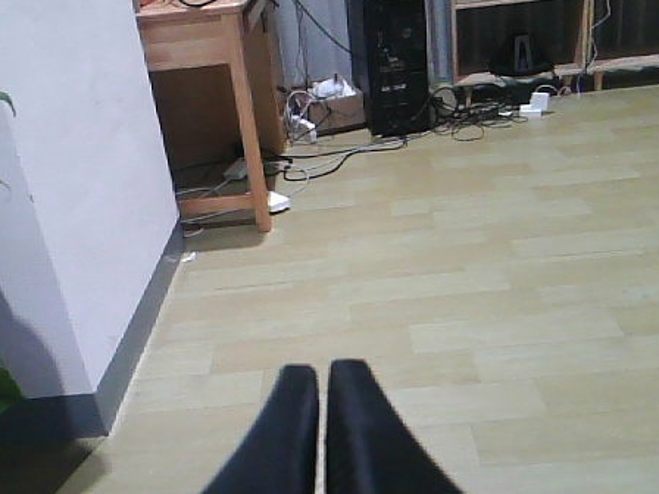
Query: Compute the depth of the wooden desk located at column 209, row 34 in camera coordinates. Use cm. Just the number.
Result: 211.1
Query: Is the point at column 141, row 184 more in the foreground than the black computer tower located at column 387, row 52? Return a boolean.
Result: true
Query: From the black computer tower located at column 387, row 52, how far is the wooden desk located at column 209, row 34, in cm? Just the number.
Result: 104.2
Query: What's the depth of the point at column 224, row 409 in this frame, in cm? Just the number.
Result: 159.1
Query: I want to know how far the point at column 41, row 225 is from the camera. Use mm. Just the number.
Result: 1265
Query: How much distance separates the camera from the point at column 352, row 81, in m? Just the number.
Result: 3.416
